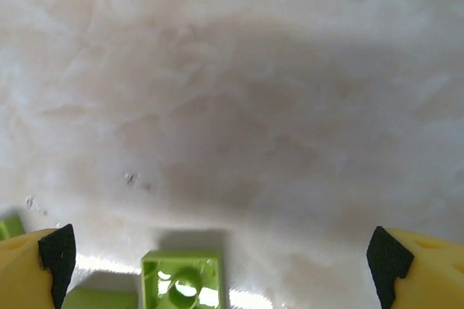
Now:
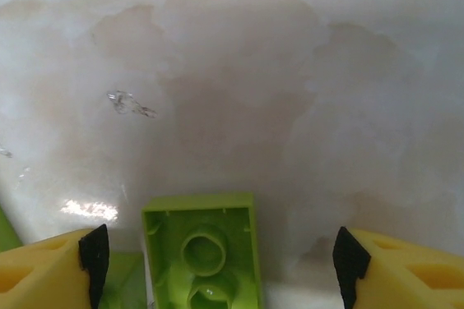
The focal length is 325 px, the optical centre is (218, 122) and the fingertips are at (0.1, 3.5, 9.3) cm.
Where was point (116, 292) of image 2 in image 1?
out of view
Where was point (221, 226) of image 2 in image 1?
[197, 275]
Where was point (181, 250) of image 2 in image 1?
[167, 291]
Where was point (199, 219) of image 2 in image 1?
[182, 268]
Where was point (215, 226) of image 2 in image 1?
[193, 274]
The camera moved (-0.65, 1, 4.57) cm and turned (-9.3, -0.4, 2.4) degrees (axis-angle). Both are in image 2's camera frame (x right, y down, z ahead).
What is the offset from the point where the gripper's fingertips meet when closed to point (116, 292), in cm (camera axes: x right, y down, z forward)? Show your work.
In image 1: out of view, so can't triangulate
Depth by eye ≈ 9.1 cm
Right of the camera = (x - centre x) * depth / focal length = (116 - 218) * 9.1 / 325 = -2.9 cm
Down from the camera = (y - centre y) * depth / focal length = (292 - 122) * 9.1 / 325 = 4.8 cm
From the fingertips = (right, down, depth) - fingertips = (-2.9, 4.8, 9.1) - (0.1, 3.5, 9.3) = (-3.0, 1.3, -0.2) cm
If I closed now, would that point be between the fingertips? maybe
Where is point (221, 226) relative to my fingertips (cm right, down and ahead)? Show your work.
In image 1: (197, 275)
Lens distortion: small
Without the rotation = (197, 275) rotated by (9.3, 0.4, -2.4) degrees = (205, 215)
Shift in x = 205 - 221 = -16 px
Pixels from centre = 205 - 218 = -13 px
Depth = (focal length * move right - pixels from centre * move ahead) / shift = (325 * (-0.65) - (-13) * 4.57) / (-16) = (-211.25 - (-59.41)) / (-16) = -151.84 / (-16) = 9.5 cm
Right of the camera = (x - centre x) * depth / focal length = (221 - 218) * 9.5 / 325 = 0.1 cm
Down from the camera = (y - centre y) * depth / focal length = (226 - 122) * 9.5 / 325 = 3.0 cm
From the fingertips = (right, down, depth) - fingertips = (0.1, 3.0, 9.5) - (0.1, 3.5, 9.3) = (0.0, -0.5, 0.2) cm
If I closed now, would that point be between the fingertips? yes
